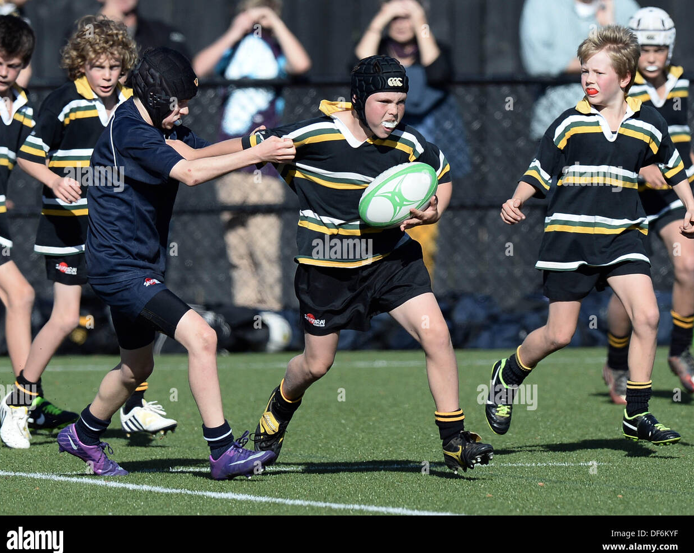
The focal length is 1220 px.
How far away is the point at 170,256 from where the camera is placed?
475 inches

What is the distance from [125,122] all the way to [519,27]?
28.0ft

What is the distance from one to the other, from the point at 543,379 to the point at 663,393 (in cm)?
99

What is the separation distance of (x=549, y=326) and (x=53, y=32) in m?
8.68

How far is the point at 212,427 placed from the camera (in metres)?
5.10

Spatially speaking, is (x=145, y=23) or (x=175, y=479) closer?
(x=175, y=479)

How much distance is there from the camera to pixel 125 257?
5192 mm

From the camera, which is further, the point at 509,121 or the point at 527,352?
the point at 509,121

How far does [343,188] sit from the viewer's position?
538 cm

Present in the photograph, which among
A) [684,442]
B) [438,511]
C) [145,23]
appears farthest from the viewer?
[145,23]

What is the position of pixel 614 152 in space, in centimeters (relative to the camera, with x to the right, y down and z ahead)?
(131, -60, 595)

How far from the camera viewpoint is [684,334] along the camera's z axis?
7.94m

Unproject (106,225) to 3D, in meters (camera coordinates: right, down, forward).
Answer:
(-1.03, -0.22, 5.22)

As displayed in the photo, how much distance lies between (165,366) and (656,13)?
4.68 m

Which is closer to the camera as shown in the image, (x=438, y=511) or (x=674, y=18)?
(x=438, y=511)

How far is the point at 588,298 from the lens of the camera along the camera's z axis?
10641 millimetres

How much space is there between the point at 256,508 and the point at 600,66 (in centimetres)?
284

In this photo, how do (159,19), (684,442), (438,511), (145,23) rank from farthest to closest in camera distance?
(159,19) > (145,23) > (684,442) > (438,511)

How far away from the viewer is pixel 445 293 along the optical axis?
11605 mm

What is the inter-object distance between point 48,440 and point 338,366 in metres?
3.47

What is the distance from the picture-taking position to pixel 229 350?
1074 centimetres

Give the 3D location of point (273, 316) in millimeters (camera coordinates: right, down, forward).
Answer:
(-648, 354, 10779)

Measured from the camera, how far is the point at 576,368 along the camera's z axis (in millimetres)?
9421
